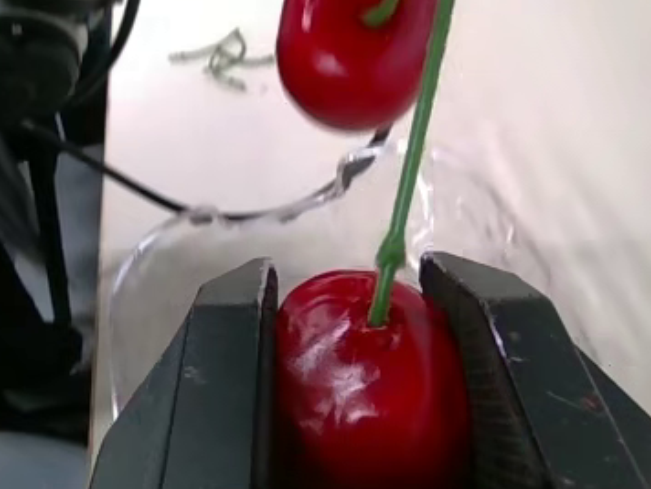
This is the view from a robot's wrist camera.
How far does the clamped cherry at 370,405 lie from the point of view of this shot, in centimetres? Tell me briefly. Relative to the camera, the clamped cherry at 370,405 sits at a depth of 7.5 cm.
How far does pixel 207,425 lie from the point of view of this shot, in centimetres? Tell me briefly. Relative to the camera, pixel 207,425 sits at a depth of 6.3 cm.
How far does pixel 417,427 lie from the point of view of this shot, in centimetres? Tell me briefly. Relative to the camera, pixel 417,427 sits at a depth of 7.5 cm.
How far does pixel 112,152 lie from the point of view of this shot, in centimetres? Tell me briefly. Relative to the camera, pixel 112,152 sits at a depth of 44.3 cm.
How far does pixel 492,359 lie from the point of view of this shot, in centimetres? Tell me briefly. Relative to the camera, pixel 492,359 sits at a depth of 7.1 cm.
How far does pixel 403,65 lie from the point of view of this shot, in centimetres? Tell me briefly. Relative to the camera, pixel 403,65 sits at a depth of 10.7 cm.
